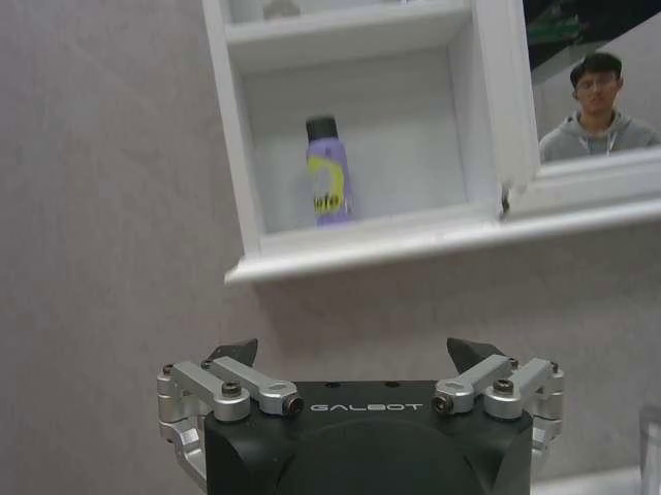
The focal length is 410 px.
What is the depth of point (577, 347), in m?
0.560
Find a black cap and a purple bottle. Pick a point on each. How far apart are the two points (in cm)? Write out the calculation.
Black cap: at (320, 128), depth ≈ 44.5 cm
Purple bottle: at (326, 154), depth ≈ 44.1 cm
Offset across the image ≈ 3.0 cm
Depth offset = 44.5 − 44.1 = 0.4 cm
Straight-line distance = √(offset across the image² + depth offset²) = √(3.0² + 0.4²) = 3.0 cm
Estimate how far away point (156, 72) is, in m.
0.515
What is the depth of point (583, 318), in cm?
55.7
